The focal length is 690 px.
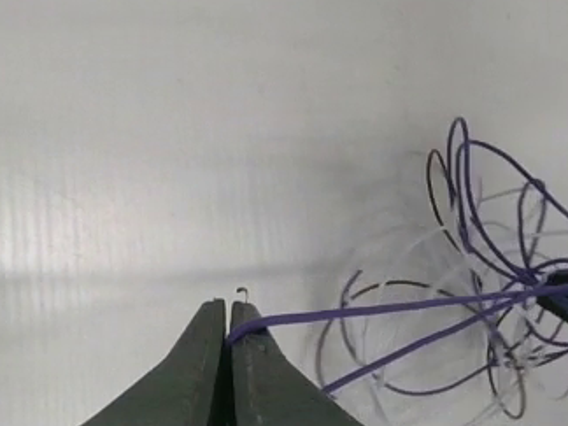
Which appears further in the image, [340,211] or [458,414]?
[458,414]

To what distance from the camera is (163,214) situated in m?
0.285

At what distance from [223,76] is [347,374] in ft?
0.508

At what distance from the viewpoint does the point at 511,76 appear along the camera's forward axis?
41.9cm

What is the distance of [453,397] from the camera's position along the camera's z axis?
379 millimetres

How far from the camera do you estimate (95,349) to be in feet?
0.870

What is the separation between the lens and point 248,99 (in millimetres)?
312

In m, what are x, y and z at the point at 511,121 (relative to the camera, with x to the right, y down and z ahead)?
(0.131, -0.053, 0.417)

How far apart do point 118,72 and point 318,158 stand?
10.5 cm

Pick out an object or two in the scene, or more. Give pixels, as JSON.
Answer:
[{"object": "purple strand", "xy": [370, 307]}]

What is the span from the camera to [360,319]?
1.126 feet

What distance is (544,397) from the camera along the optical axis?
42.5cm

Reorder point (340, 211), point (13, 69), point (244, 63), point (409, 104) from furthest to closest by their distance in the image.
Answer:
point (409, 104) > point (340, 211) > point (244, 63) > point (13, 69)

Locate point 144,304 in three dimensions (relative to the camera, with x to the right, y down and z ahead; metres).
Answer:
(-0.059, 0.038, 0.278)

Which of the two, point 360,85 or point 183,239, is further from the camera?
point 360,85

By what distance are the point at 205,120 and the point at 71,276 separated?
0.090m

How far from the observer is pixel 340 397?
1.095 feet

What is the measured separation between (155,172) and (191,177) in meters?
0.017
